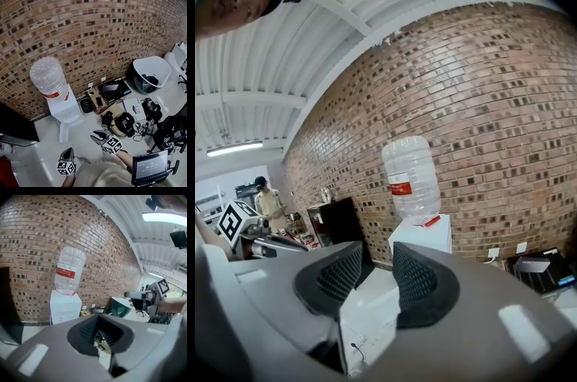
Q: What's farther from the viewpoint: the point at (371, 212) or the point at (276, 139)? Answer in a sentence.
A: In terms of distance to the camera, between the point at (371, 212) and the point at (276, 139) the larger belongs to the point at (276, 139).
Q: Which is closest to the camera between the point at (344, 156) and the point at (466, 214)? Answer in a sentence.
A: Of the point at (466, 214) and the point at (344, 156), the one nearer the lens is the point at (466, 214).
Q: Identify the one closer to the camera: the point at (325, 125) or the point at (307, 197). Answer in a sentence.
A: In the depth comparison of the point at (325, 125) and the point at (307, 197), the closer one is the point at (325, 125).
Q: From where this photo was taken, how far away is the point at (358, 136)? Answer in a sentence.
A: Along the camera's viewing axis, the point at (358, 136) is 999 millimetres out.
